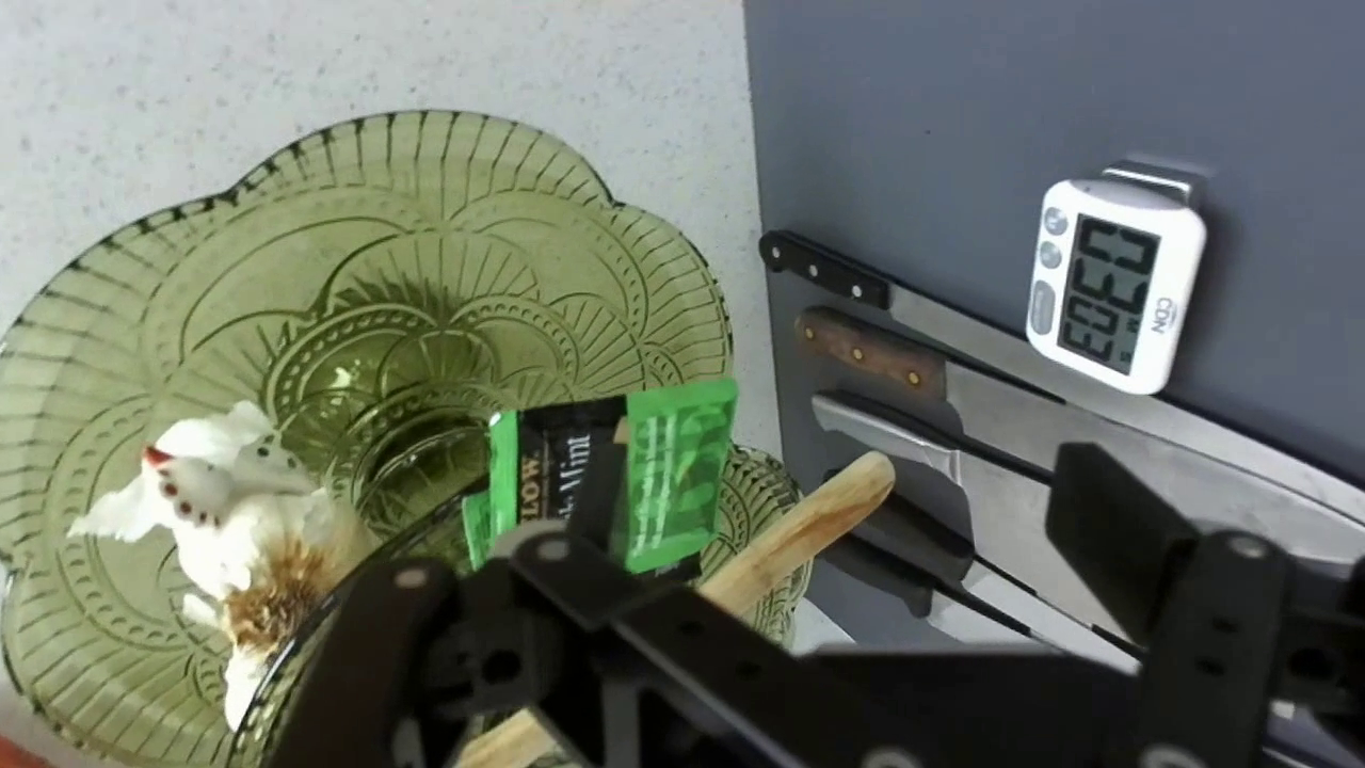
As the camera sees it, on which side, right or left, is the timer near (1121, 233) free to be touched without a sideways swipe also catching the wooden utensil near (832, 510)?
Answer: right
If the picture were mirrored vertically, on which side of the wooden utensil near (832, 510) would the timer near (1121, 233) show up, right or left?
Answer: right
